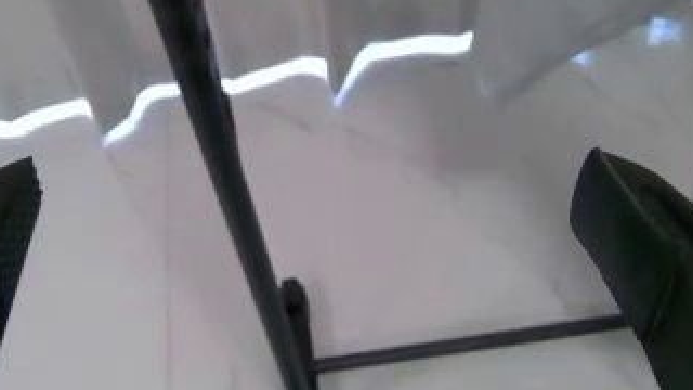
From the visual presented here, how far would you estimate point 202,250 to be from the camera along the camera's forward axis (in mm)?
1030

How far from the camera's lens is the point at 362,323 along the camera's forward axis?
0.938 metres

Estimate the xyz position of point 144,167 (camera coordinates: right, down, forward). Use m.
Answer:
(-0.339, -0.045, 1.151)

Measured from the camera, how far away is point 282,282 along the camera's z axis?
0.964m

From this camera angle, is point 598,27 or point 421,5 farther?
point 421,5

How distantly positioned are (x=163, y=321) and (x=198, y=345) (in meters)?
0.067

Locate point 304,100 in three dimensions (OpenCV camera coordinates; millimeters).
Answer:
(-76, -163, 1230)

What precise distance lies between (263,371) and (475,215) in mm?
378

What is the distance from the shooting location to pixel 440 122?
1.171 m

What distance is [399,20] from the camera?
49.24 inches

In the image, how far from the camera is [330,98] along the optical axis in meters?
1.225

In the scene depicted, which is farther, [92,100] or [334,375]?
[92,100]

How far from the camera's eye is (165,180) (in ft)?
3.702

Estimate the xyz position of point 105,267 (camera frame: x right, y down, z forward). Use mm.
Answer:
(-361, 109, 1019)

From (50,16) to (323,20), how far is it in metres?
0.436

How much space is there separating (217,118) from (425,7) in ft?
3.013

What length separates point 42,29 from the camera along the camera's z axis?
1093mm

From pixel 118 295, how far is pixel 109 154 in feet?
0.976

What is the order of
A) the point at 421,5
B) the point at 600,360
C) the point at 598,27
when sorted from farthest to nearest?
the point at 421,5
the point at 600,360
the point at 598,27

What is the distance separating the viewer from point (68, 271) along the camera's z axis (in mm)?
1019

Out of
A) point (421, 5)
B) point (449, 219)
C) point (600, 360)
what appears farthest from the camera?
point (421, 5)

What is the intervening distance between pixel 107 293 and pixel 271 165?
328 mm

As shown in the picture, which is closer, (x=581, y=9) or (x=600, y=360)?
(x=581, y=9)
